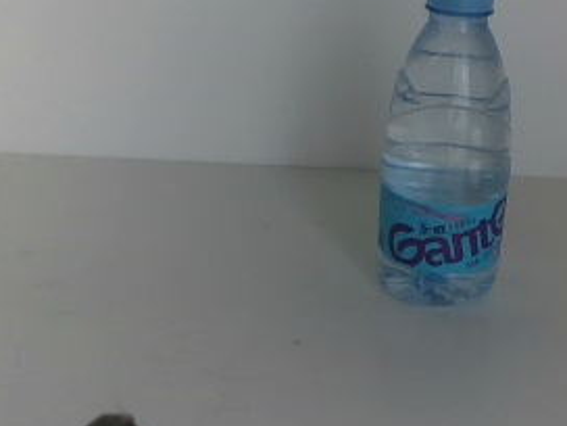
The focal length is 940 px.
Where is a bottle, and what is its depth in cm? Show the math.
Pixel: (449, 122)
Edges: (387, 133), (510, 144)
Apparent span = √((510 − 387)² + (144 − 133)²) = 123 px
Real span ≈ 6.4 cm
Distance = focal length × real span / apparent span = 940 × 6.4 / 123 = 48.9 cm
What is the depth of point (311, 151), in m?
0.660
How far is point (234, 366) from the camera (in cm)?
44.7
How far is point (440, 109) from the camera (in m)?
0.470
